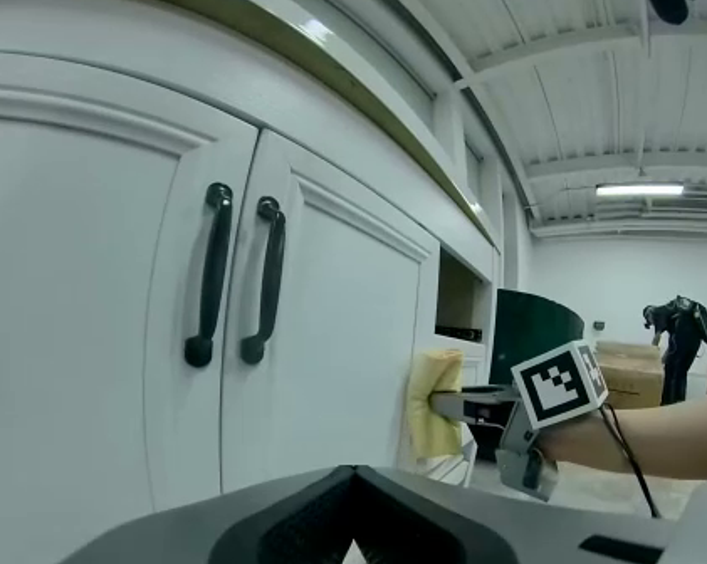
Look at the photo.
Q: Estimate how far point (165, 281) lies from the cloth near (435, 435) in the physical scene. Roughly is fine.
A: About 34cm.
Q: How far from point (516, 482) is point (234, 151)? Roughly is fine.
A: About 41cm.
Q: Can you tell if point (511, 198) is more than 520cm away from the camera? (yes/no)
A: No.
